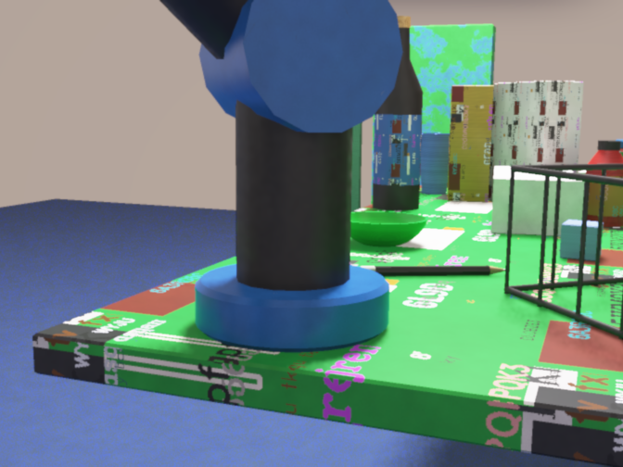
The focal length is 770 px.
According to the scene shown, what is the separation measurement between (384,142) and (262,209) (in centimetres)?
71.1

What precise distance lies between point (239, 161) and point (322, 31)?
108 mm

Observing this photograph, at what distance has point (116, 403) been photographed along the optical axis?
2.141 metres

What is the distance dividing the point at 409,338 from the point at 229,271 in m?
0.146

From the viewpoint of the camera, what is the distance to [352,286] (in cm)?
53.3

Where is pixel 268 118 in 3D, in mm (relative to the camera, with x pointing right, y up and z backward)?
(-28, 76, -501)

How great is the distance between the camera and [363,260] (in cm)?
80.5

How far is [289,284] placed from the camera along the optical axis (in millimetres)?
519

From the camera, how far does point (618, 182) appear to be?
0.528 m

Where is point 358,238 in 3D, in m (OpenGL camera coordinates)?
(0.054, -0.006, -0.883)

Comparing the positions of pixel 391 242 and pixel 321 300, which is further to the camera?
pixel 391 242

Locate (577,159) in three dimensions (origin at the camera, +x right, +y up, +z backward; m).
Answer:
(0.421, 0.117, -1.209)

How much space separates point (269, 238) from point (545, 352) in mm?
198

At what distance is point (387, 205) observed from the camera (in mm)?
1210

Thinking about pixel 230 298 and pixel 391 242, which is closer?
pixel 230 298

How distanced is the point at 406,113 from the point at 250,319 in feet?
2.470

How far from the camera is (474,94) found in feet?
4.289

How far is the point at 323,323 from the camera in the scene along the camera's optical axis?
49.6 centimetres

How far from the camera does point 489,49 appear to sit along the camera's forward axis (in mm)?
2638

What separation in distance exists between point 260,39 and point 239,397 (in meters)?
0.222
